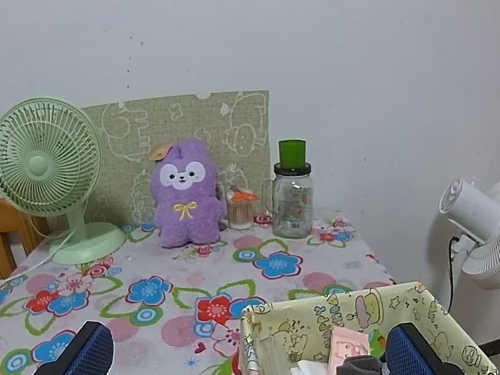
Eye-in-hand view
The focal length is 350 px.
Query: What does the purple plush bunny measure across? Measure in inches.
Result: 4.8in
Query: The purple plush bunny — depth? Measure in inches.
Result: 26.2in
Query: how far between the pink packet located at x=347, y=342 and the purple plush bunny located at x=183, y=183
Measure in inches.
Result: 18.0in
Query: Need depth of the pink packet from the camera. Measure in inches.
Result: 12.4in
